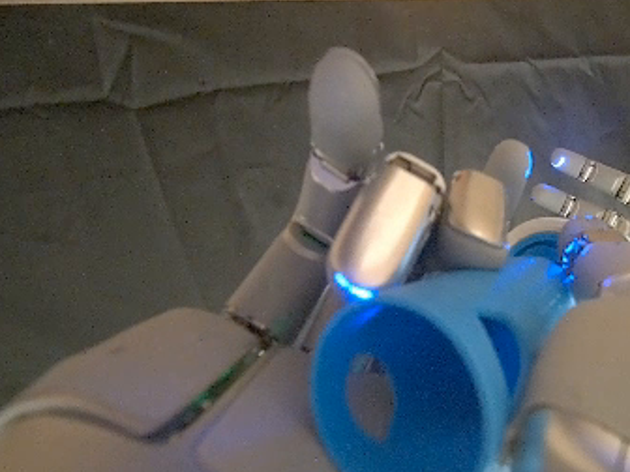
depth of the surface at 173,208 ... 22.8 in
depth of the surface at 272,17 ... 20.5 in
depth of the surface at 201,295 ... 24.1 in
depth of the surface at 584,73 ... 21.8 in
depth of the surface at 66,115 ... 21.5 in
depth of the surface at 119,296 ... 24.1 in
